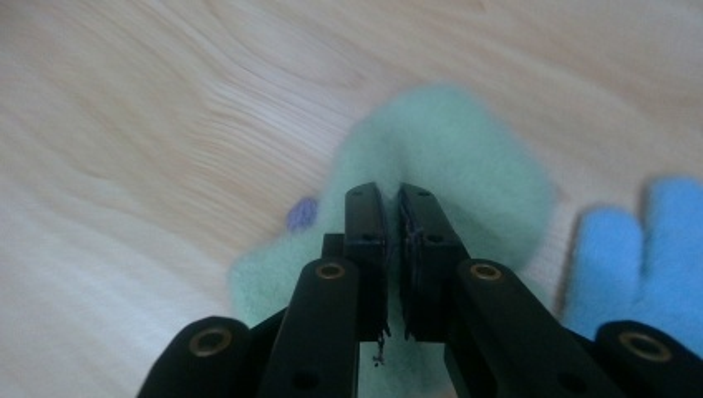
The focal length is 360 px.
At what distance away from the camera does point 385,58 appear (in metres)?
0.156

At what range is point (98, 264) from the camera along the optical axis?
138mm

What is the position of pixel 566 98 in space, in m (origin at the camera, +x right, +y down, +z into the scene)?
(0.088, -0.041, 0.145)

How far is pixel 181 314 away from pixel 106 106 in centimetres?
9.8

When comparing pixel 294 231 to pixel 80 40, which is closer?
pixel 294 231

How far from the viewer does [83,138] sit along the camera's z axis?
0.153 m

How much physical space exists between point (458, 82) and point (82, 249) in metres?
0.166

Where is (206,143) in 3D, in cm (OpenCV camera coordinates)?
(-6.0, -2.3, 14.9)

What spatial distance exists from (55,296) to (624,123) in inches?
9.05

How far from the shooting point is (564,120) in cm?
14.3

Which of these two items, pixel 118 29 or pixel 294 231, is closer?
pixel 294 231

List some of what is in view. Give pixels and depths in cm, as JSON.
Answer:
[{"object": "blue glove", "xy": [655, 241], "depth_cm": 12.2}, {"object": "green glove", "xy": [463, 150], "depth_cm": 12.9}]

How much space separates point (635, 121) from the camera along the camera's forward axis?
0.462 feet

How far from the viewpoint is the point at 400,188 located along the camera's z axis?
11.5cm

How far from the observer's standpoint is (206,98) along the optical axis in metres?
0.155

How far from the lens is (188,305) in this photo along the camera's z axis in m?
0.132

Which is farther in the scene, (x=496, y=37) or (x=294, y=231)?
(x=496, y=37)

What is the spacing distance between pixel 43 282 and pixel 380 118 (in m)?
0.145
